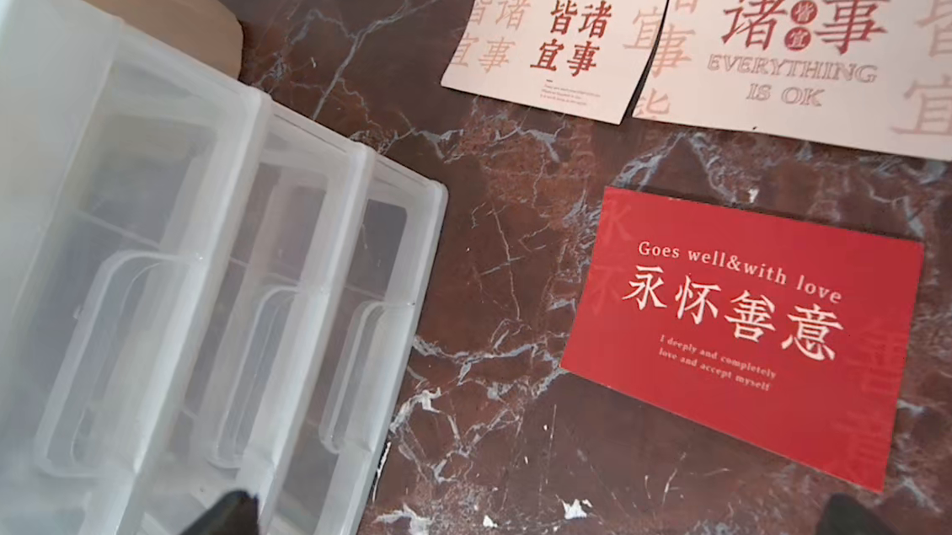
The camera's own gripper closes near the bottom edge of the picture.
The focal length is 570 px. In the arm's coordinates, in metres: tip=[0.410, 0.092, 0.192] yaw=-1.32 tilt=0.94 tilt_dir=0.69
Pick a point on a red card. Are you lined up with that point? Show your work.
Red card: pixel (744, 317)
Where the gripper would land if it went straight down: (751, 460)
Gap right in the image ≈ 0.003 m
Gap up in the image ≈ 0.057 m
Image right, in the arm's axes = (cos(yaw), sin(yaw)) = (cos(-1.32), sin(-1.32)) = (0.248, -0.969)
Image up, in the arm's axes = (-sin(yaw), cos(yaw)) = (0.969, 0.248)
Move = gap right × image right + gap up × image up = 0.003 × (0.248, -0.969) + 0.057 × (0.969, 0.248) = (0.056, 0.011) m
Goal = tip + move = (0.410, 0.092) + (0.056, 0.011) = (0.466, 0.103) m
Distance to move = √(0.056² + 0.011²) = 0.057 m
Lined up (within 0.02 m)? 0.057 ≥ 0.02, so no
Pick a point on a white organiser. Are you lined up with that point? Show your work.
White organiser: pixel (159, 366)
Where the gripper would land if it went straight down: (751, 460)
Gap right in the image ≈ -0.221 m
Gap up in the image ≈ 0.034 m
Image right, in the arm's axes = (cos(yaw), sin(yaw)) = (cos(-1.32), sin(-1.32)) = (0.248, -0.969)
Image up, in the arm's axes = (-sin(yaw), cos(yaw)) = (0.969, 0.248)
Move = gap right × image right + gap up × image up = -0.221 × (0.248, -0.969) + 0.034 × (0.969, 0.248) = (-0.022, 0.223) m
Goal = tip + move = (0.410, 0.092) + (-0.022, 0.223) = (0.388, 0.315) m
Distance to move = √((-0.022)² + 0.223²) = 0.224 m
Lined up (within 0.02 m)? 0.224 ≥ 0.02, so no
